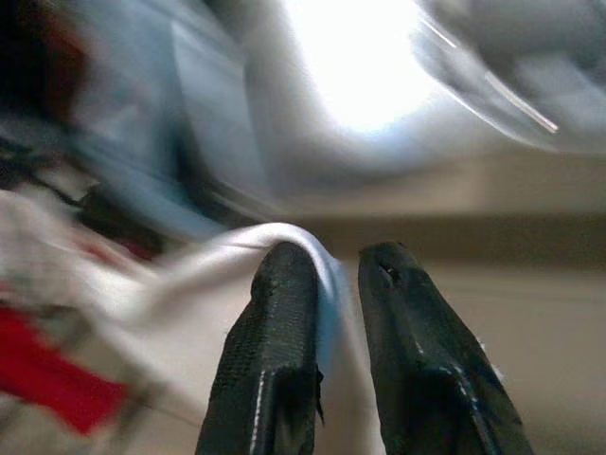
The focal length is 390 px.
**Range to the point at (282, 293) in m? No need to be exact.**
0.07 m

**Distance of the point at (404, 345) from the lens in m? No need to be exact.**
0.06 m

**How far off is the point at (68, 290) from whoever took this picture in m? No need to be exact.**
0.96 m

